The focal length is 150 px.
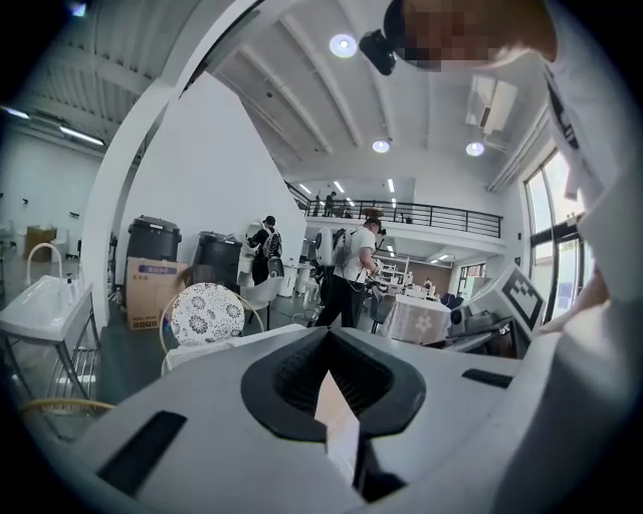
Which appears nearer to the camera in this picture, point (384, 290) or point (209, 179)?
point (209, 179)

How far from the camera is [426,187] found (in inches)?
187.40

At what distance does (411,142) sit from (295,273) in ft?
20.077

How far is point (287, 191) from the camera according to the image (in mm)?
3420

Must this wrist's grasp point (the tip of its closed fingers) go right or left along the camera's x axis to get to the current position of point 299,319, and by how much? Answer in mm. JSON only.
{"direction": "left", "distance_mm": 406}

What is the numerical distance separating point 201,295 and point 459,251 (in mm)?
7120

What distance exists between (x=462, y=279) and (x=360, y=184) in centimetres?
726.9

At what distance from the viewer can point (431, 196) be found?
4710mm

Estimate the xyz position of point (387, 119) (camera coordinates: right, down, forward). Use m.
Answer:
(2.050, -4.370, 3.719)

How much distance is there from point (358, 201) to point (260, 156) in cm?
425.0

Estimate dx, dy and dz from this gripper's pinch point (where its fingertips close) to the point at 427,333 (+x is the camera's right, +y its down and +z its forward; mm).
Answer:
(1127, 812, 1254)

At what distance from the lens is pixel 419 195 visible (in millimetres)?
4937

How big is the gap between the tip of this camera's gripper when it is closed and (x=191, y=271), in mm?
1803

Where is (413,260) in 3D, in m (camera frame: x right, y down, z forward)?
(5.011, 0.307, 7.771)

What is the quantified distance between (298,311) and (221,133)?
11.241 ft

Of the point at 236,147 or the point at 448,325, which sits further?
the point at 236,147

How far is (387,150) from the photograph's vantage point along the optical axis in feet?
12.699

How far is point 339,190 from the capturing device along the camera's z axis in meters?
7.851

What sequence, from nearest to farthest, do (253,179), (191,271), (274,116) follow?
(191,271) → (253,179) → (274,116)

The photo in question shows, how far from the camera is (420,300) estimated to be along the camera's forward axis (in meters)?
1.763

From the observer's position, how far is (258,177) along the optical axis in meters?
2.650

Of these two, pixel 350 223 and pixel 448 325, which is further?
pixel 350 223

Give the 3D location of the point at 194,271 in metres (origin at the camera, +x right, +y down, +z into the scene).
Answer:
(-1.347, 0.173, 1.300)

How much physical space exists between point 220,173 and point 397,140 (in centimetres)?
589.6

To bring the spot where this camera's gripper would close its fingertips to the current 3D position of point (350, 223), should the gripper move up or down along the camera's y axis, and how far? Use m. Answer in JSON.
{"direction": "up", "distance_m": 1.217}

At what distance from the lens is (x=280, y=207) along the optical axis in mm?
3325

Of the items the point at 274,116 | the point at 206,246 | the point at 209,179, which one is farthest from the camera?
the point at 274,116
